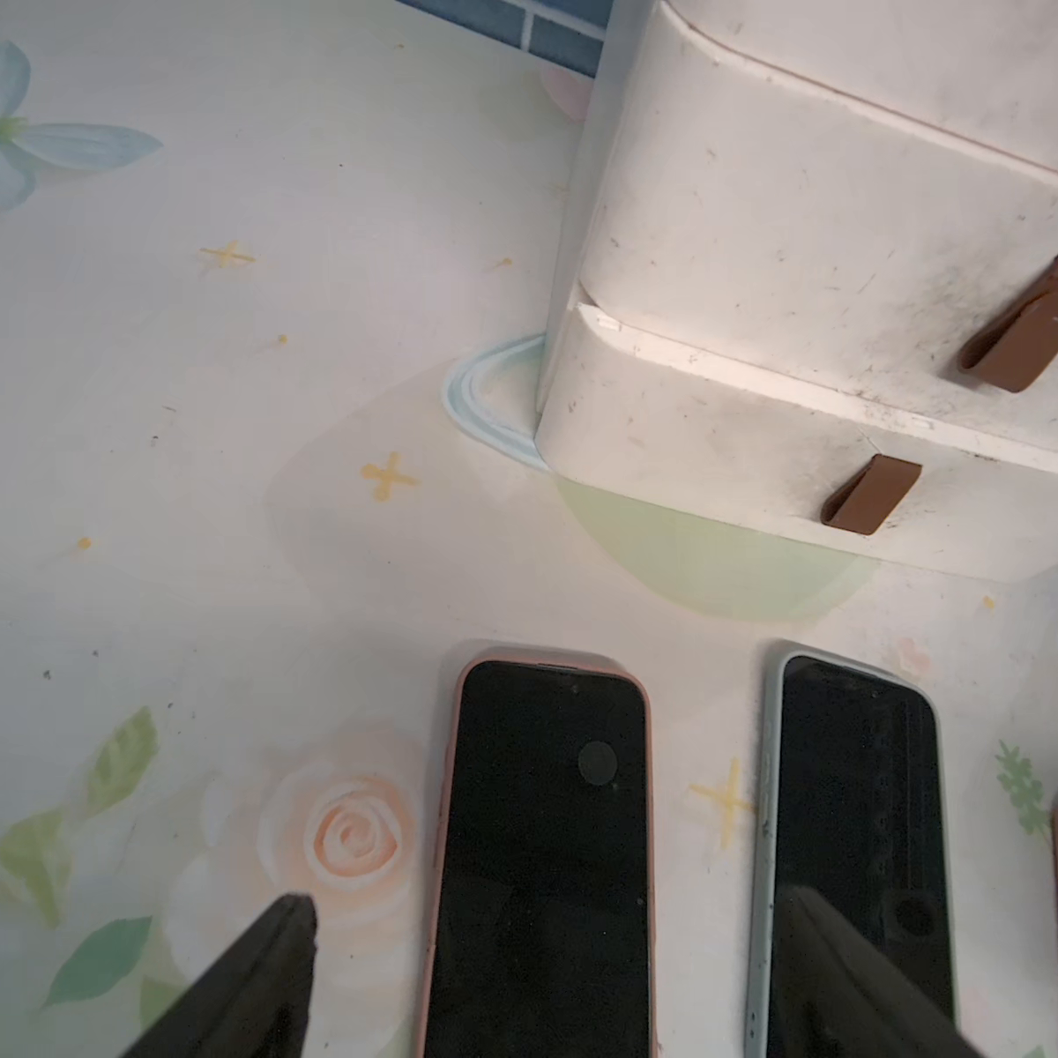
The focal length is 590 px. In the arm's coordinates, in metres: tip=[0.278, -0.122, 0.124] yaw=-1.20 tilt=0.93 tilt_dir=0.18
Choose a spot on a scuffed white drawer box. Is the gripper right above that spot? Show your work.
Scuffed white drawer box: pixel (678, 428)
Spot straight below the gripper: (462, 885)
Error right in the picture ≈ 0.070 m
Error up in the picture ≈ 0.150 m
Picture right, in the arm's axes = (cos(yaw), sin(yaw)) = (cos(-1.20), sin(-1.20)) = (0.362, -0.932)
Picture up, in the arm's axes = (-sin(yaw), cos(yaw)) = (0.932, 0.362)
Move = error right × picture right + error up × picture up = 0.070 × (0.362, -0.932) + 0.150 × (0.932, 0.362) = (0.165, -0.011) m
Goal = tip + move = (0.278, -0.122) + (0.165, -0.011) = (0.443, -0.133) m
Length of the move = √(0.165² + (-0.011)²) = 0.165 m
Lined up (within 0.02 m)? 0.165 ≥ 0.02, so no
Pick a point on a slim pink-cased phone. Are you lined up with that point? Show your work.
Slim pink-cased phone: pixel (519, 655)
Spot straight below the gripper: (462, 885)
Error right in the picture ≈ 0.018 m
Error up in the picture ≈ 0.074 m
Picture right, in the arm's axes = (cos(yaw), sin(yaw)) = (cos(-1.20), sin(-1.20)) = (0.362, -0.932)
Picture up, in the arm's axes = (-sin(yaw), cos(yaw)) = (0.932, 0.362)
Move = error right × picture right + error up × picture up = 0.018 × (0.362, -0.932) + 0.074 × (0.932, 0.362) = (0.075, 0.010) m
Goal = tip + move = (0.278, -0.122) + (0.075, 0.010) = (0.353, -0.112) m
Length of the move = √(0.075² + 0.010²) = 0.076 m
Lined up (within 0.02 m)? 0.076 ≥ 0.02, so no
